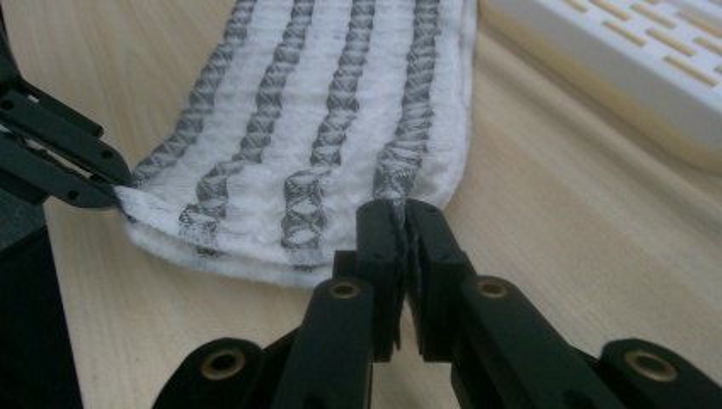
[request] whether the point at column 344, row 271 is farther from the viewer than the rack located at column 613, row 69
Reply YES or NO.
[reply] NO
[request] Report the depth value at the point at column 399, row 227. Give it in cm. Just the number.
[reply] 9.7
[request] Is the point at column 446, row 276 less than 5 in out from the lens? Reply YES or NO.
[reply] YES
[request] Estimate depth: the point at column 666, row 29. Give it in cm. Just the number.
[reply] 16.1
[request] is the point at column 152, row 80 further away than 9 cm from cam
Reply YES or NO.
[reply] YES
